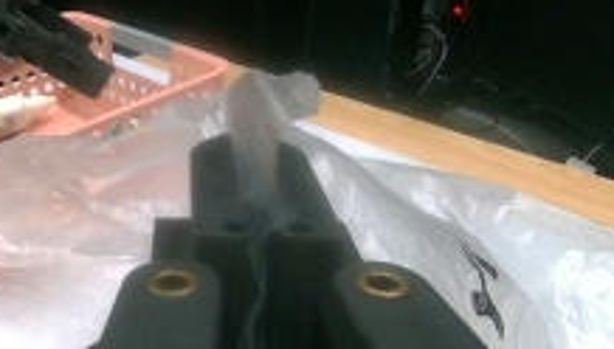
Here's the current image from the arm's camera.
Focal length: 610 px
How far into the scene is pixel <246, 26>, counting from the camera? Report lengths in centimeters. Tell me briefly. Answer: From the viewpoint of this photo, pixel <246, 26> is 152.7cm away.
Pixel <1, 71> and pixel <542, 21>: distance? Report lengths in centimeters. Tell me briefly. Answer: Taking depth into account, pixel <1, 71> and pixel <542, 21> are 176.3cm apart.
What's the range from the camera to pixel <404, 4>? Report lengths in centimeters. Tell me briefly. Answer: In camera coordinates, pixel <404, 4> has a depth of 189.6cm.
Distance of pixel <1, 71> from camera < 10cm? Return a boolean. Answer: false
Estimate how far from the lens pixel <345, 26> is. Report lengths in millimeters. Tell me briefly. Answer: In camera coordinates, pixel <345, 26> has a depth of 1615mm.
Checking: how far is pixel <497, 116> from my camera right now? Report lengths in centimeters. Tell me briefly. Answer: The distance from the camera to pixel <497, 116> is 200.4cm.
